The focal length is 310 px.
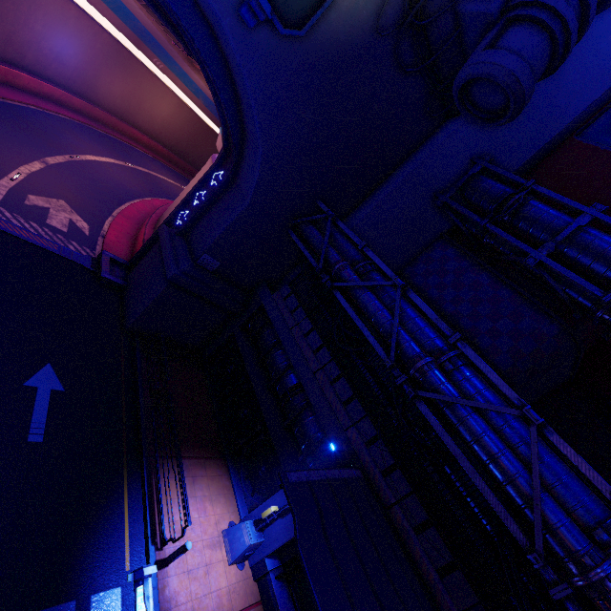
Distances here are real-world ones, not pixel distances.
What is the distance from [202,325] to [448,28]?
54.4ft

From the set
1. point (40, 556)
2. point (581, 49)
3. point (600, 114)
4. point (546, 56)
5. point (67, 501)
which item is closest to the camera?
point (40, 556)

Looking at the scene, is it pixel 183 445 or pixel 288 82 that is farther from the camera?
pixel 183 445

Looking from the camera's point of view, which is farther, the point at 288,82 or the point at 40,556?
the point at 288,82

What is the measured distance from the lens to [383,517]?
28.8ft

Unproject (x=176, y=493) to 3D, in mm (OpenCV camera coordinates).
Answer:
(-4555, 6606, 10758)

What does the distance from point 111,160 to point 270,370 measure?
88.5 ft

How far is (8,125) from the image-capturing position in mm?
19328

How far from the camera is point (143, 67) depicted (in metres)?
32.5

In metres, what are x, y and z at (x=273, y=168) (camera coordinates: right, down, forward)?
(-1.34, -5.73, 12.77)

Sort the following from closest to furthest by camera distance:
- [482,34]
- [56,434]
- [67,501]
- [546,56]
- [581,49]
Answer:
[67,501] → [56,434] → [546,56] → [482,34] → [581,49]

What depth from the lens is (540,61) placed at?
10.0m

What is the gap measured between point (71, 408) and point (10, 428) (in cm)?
168

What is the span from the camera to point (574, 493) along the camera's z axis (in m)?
6.89

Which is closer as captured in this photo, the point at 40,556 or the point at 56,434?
the point at 40,556

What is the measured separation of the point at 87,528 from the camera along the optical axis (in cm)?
838

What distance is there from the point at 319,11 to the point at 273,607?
750 inches

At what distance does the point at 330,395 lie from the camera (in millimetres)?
11695

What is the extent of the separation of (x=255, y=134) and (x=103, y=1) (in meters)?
24.8

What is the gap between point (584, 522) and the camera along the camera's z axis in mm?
6578

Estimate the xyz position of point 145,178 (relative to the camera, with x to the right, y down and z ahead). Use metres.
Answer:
(-16.83, -13.42, 32.16)

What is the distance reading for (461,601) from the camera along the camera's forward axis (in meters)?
7.57

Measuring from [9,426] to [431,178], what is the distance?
18401 millimetres
